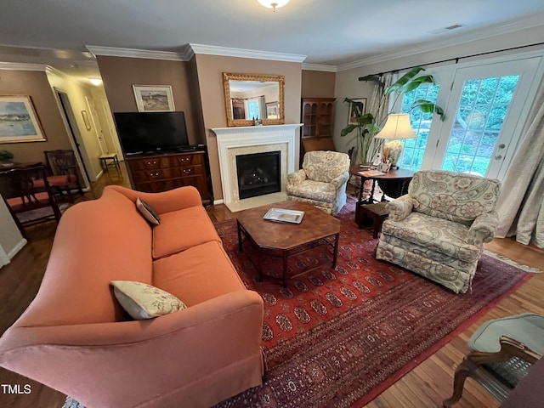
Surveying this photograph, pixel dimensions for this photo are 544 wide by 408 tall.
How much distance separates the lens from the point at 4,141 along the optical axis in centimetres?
387

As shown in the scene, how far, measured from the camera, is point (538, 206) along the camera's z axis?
2.42m

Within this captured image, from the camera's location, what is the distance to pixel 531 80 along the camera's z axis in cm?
237

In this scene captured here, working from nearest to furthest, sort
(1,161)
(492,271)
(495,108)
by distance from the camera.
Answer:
1. (492,271)
2. (495,108)
3. (1,161)

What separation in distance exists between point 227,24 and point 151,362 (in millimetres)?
2925

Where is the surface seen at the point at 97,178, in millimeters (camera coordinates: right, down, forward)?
(-4417, -634, 5531)

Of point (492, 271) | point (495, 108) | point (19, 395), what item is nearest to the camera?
point (19, 395)

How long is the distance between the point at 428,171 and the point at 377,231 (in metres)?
0.85

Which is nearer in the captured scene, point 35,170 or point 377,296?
point 377,296

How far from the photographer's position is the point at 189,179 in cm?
362

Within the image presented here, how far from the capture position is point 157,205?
234 cm

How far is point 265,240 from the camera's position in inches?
72.7

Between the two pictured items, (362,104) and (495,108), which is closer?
(495,108)

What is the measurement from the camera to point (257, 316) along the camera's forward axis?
104 cm

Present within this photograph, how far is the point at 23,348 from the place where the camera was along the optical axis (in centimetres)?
65

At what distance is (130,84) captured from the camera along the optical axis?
328 centimetres

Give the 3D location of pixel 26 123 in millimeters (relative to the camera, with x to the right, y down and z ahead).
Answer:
(-4414, -1446, 3938)

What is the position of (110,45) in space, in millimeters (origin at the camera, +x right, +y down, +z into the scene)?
(-2114, -2081, 2871)

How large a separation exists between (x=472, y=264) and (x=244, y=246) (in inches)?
82.3

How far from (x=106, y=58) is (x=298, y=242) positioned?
12.1 feet

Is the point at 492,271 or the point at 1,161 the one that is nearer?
the point at 492,271

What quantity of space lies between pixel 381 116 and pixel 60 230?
4.50m

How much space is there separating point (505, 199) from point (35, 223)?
19.9 feet
